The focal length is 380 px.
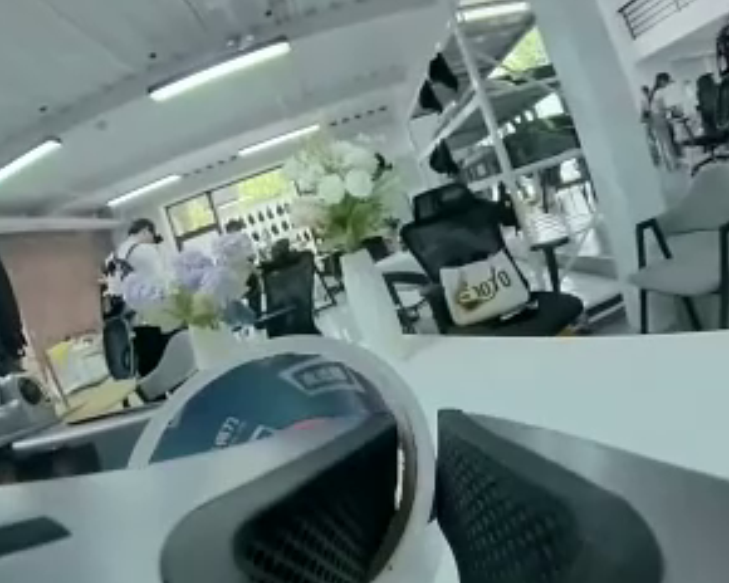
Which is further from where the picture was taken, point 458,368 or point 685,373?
point 458,368

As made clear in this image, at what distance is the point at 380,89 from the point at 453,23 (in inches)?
108.00

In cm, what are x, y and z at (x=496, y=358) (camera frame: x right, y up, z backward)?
(19.5, -10.4, -55.1)

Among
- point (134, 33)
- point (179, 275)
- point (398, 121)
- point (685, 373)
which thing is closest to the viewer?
point (685, 373)

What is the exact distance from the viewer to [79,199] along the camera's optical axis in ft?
14.208

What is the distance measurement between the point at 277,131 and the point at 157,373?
3.341 meters

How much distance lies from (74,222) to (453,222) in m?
5.172

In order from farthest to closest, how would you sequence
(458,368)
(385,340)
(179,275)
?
(385,340), (458,368), (179,275)

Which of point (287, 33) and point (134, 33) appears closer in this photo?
point (134, 33)

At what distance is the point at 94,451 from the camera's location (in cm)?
15.7

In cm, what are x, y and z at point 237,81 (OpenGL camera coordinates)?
(-134.2, 206.2, -342.4)

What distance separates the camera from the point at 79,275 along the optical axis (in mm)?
4875

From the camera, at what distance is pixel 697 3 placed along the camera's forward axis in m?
3.587

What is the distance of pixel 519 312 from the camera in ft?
4.896

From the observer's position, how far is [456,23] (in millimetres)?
1538

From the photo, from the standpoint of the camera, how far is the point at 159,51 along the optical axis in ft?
8.285

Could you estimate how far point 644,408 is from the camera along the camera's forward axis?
1.020ft

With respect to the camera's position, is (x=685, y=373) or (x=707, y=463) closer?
(x=707, y=463)

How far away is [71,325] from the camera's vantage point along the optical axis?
4716mm

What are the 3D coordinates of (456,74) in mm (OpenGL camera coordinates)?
(521, 1273, -1949)

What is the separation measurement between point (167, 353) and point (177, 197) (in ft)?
11.049

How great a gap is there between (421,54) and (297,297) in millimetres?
3236

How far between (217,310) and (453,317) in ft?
4.131
